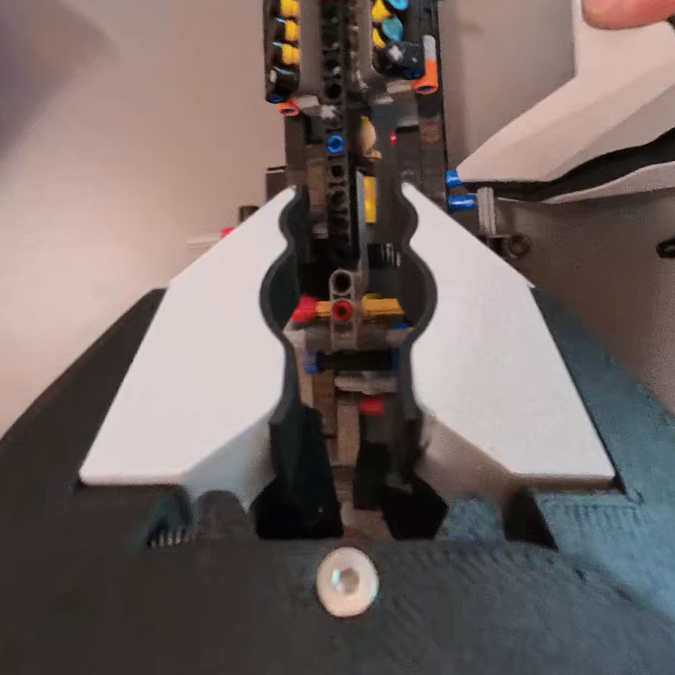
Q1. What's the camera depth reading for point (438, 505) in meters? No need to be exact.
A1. 0.19 m.

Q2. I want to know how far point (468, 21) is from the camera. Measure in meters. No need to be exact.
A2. 0.17 m.

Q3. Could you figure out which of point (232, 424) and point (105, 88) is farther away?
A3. Point (105, 88).

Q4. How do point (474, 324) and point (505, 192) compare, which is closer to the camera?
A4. Point (474, 324).

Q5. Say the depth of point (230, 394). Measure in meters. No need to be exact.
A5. 0.08 m.

